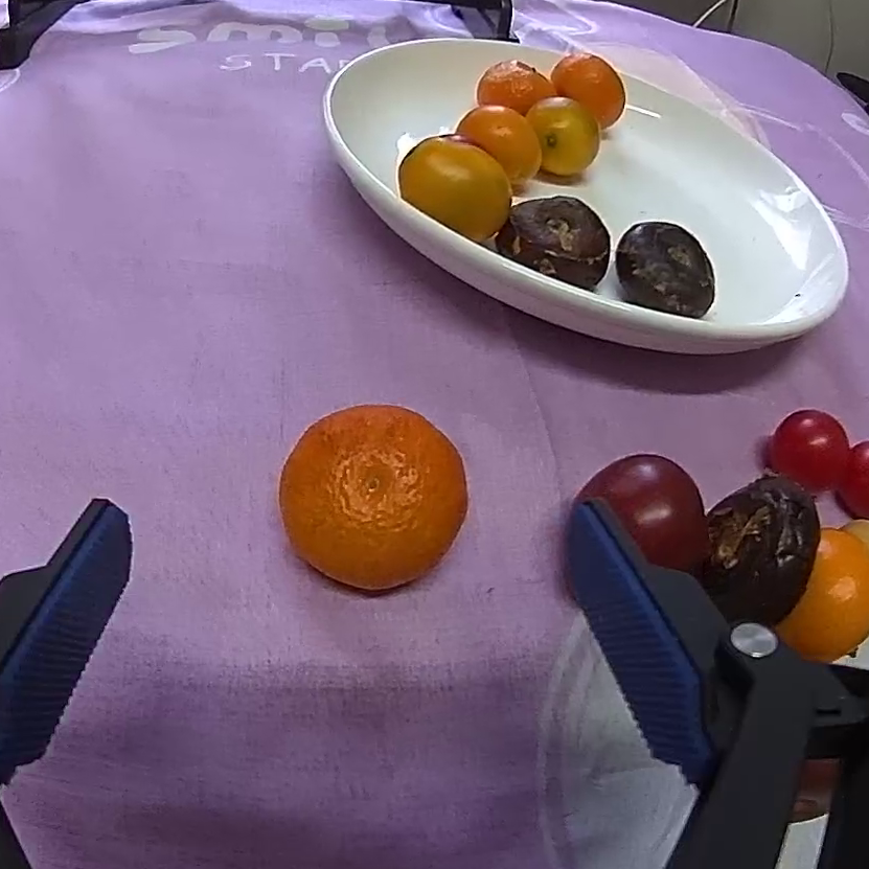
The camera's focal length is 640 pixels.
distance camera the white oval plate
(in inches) Along the camera's viewing axis, the white oval plate is 10.8 inches out.
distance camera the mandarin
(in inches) Along the camera's viewing axis, the mandarin is 5.4 inches out.
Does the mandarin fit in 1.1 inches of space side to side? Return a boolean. False
